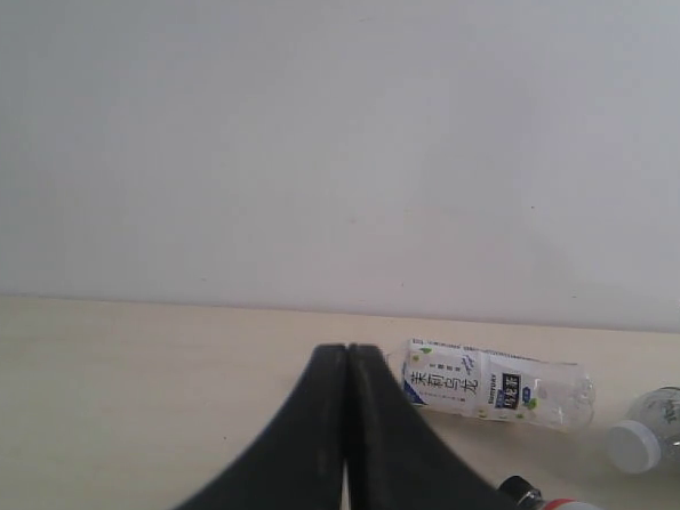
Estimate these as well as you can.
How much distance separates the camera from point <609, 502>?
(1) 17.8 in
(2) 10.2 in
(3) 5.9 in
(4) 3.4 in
1
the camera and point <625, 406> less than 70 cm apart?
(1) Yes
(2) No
1
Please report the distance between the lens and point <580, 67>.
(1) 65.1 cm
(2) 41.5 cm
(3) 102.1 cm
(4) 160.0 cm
1
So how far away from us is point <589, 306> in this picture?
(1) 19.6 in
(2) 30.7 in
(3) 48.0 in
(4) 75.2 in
2
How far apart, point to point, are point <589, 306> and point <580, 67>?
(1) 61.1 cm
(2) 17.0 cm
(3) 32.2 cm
3
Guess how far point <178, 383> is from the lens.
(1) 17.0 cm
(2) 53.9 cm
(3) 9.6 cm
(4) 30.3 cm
2
